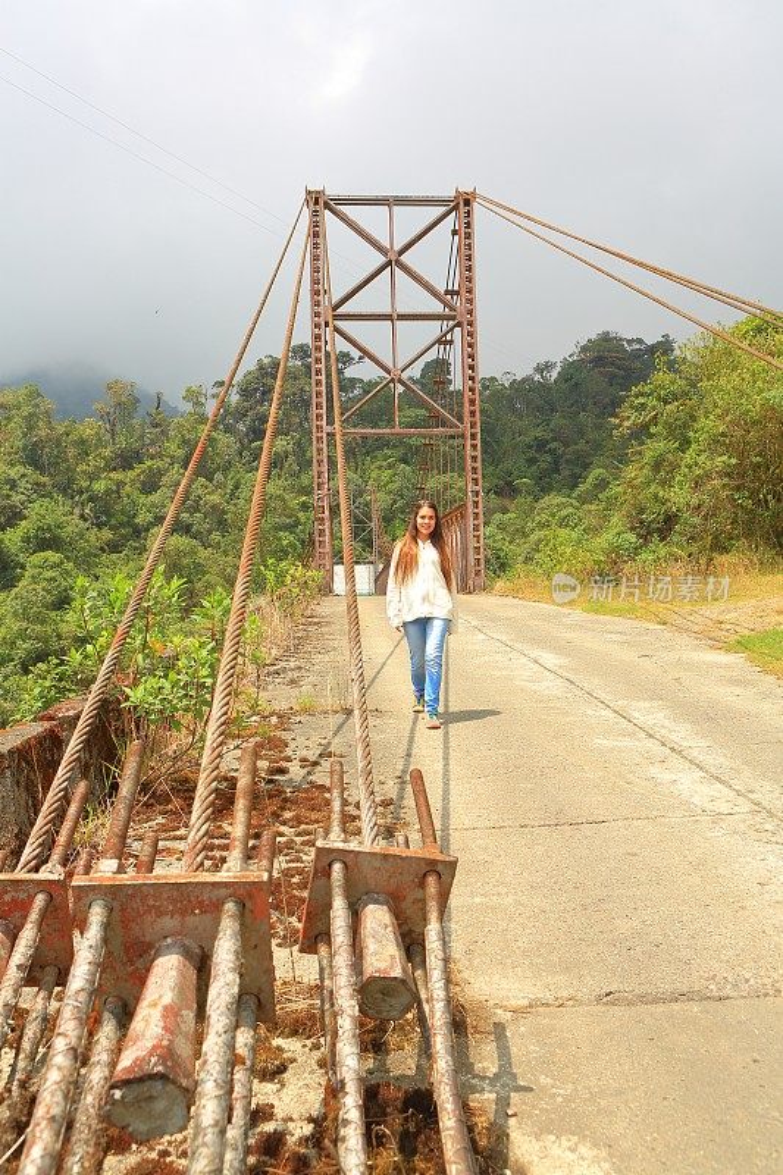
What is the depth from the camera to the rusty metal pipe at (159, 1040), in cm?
125.5
